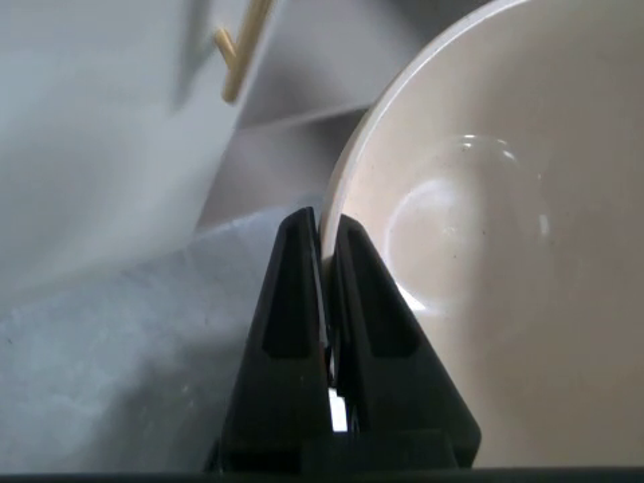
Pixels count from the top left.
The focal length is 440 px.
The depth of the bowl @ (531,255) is 6.7 in.
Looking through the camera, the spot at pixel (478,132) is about 6.1 in away.
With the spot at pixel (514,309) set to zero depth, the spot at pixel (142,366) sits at 21.4 in.
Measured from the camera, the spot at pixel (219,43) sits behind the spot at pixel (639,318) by 4.2 in.
